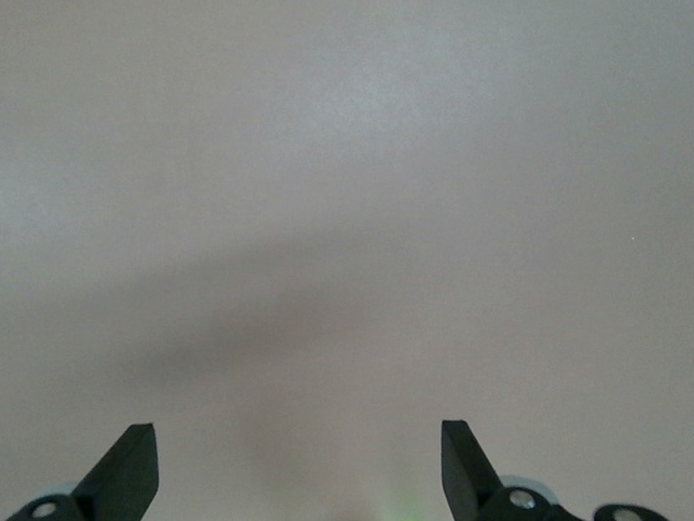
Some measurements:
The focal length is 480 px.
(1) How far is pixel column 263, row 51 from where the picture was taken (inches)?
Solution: 22.4 in
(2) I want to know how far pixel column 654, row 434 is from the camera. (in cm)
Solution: 69.5 cm
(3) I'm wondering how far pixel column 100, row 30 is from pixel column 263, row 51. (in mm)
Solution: 195 mm
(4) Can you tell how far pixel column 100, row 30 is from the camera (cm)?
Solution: 55.5 cm
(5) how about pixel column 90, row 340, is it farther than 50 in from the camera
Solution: nope
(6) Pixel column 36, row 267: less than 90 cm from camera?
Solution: yep
